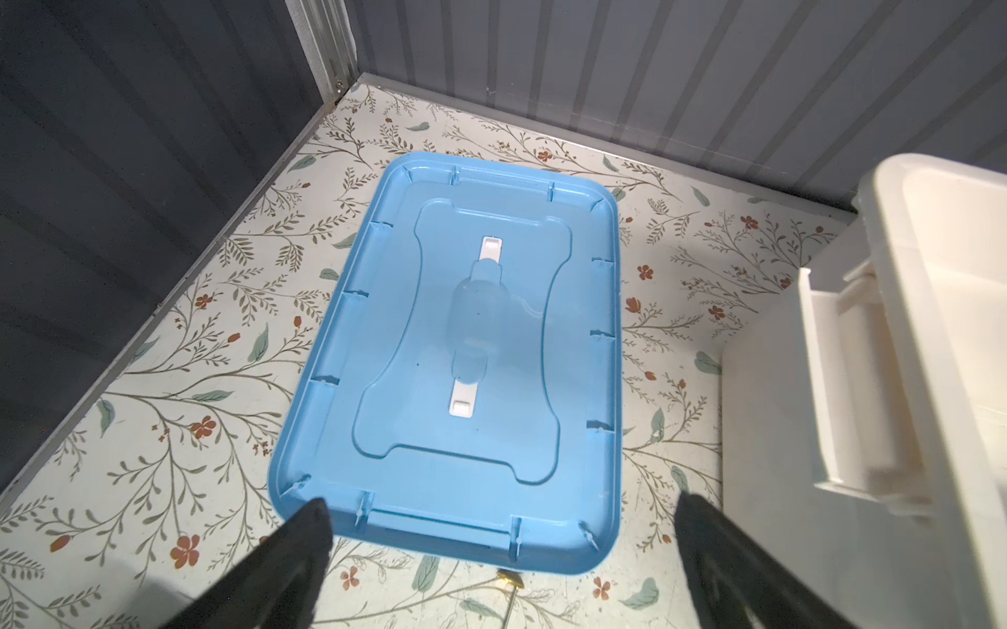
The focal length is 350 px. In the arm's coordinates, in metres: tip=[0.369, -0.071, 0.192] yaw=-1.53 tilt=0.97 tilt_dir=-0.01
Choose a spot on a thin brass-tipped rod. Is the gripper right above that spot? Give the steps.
Thin brass-tipped rod: at (510, 579)
Going straight down, the gripper lands at: (483, 521)
Gap right in the picture ≈ 0.019 m
Gap up in the picture ≈ -0.033 m
Picture right, in the arm's axes = (cos(yaw), sin(yaw)) = (cos(-1.53), sin(-1.53)) = (0.041, -0.999)
Picture up, in the arm's axes = (-sin(yaw), cos(yaw)) = (0.999, 0.041)
Move = gap right * picture right + gap up * picture up = 0.019 * (0.041, -0.999) + (-0.033) * (0.999, 0.041) = (-0.032, -0.020) m
Goal = tip + move = (0.369, -0.071) + (-0.032, -0.020) = (0.337, -0.091) m
Length of the move = sqrt((-0.032)^2 + (-0.020)^2) = 0.038 m
Lined up (within 0.02 m)? 0.038 >= 0.02, so no
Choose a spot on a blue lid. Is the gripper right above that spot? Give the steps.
Blue lid: at (463, 354)
Going straight down, the gripper lands at: (483, 521)
Gap right in the picture ≈ -0.018 m
Gap up in the picture ≈ 0.116 m
Picture right, in the arm's axes = (cos(yaw), sin(yaw)) = (cos(-1.53), sin(-1.53)) = (0.041, -0.999)
Picture up, in the arm's axes = (-sin(yaw), cos(yaw)) = (0.999, 0.041)
Move = gap right * picture right + gap up * picture up = -0.018 * (0.041, -0.999) + 0.116 * (0.999, 0.041) = (0.115, 0.023) m
Goal = tip + move = (0.369, -0.071) + (0.115, 0.023) = (0.484, -0.048) m
Length of the move = sqrt(0.115^2 + 0.023^2) = 0.117 m
Lined up (within 0.02 m)? 0.117 >= 0.02, so no
